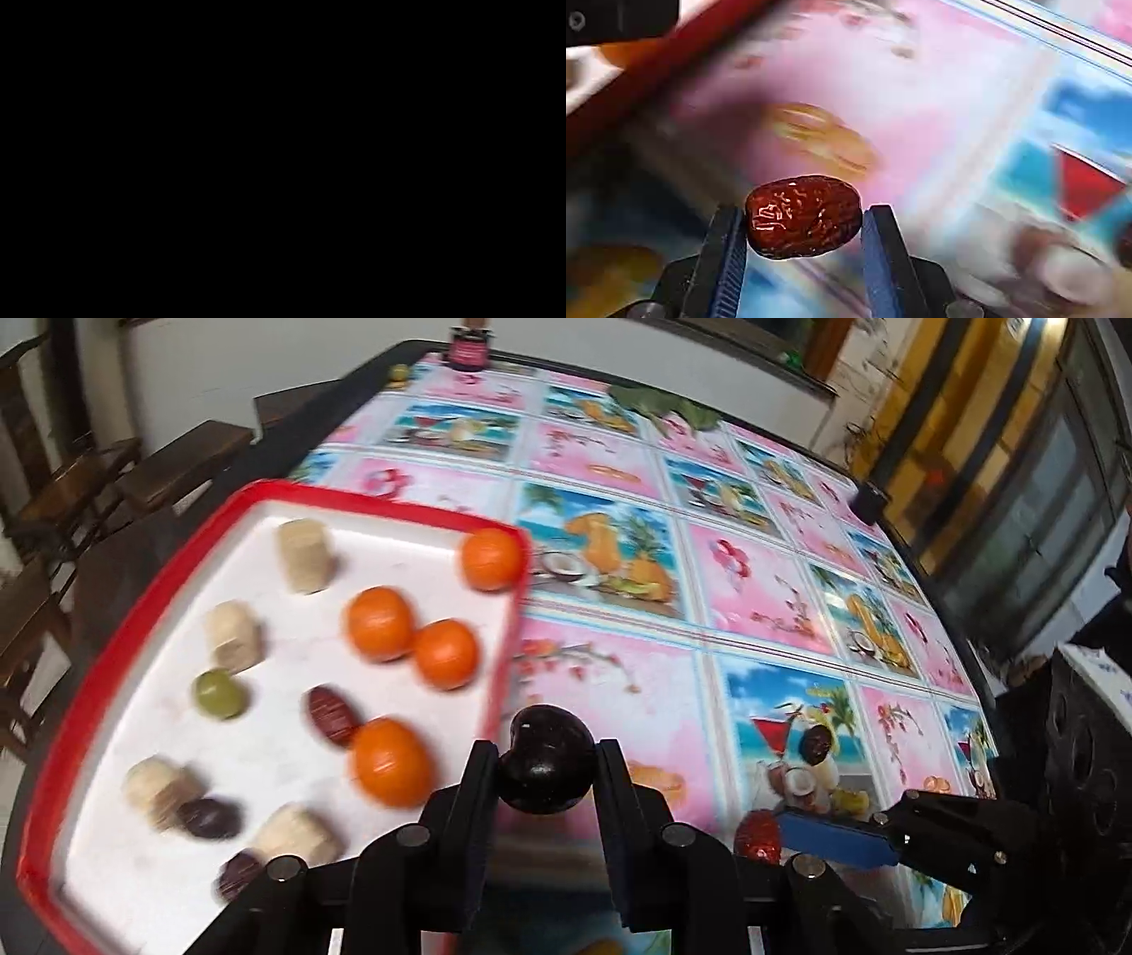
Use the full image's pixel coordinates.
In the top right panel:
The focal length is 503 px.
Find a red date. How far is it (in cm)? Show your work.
Position in the image: (804, 217)
Opposite edges: (799, 176), (808, 258)
Apparent size = √((808 - 799)² + (258 - 176)²) = 82 px
True size ≈ 2.1 cm
Depth = focal length · true size / apparent size = 503 · 2.1 / 82 = 12.9 cm
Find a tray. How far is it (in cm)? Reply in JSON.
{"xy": [755, 3], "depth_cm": 24.5}
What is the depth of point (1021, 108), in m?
0.19
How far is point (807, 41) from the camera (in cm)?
24.0
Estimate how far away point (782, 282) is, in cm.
16.5
